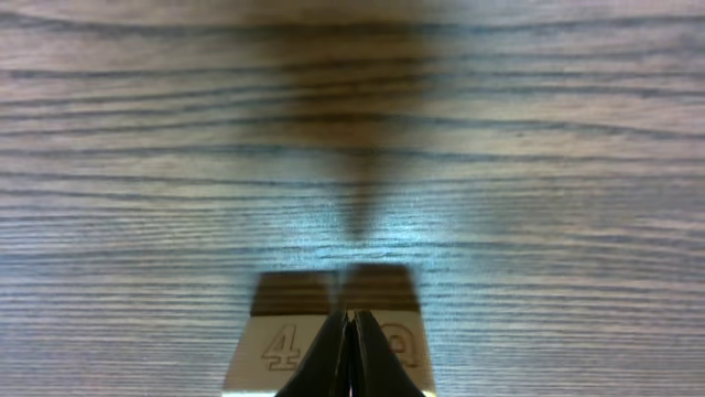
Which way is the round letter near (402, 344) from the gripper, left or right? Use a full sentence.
Relative to my fingers, the round letter near (402, 344) is on my right.

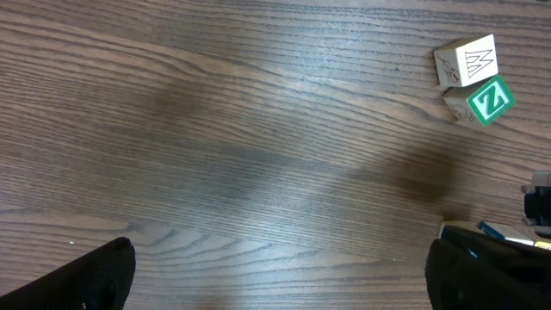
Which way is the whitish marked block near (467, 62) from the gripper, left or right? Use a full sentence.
Relative to my fingers, the whitish marked block near (467, 62) is on my right.

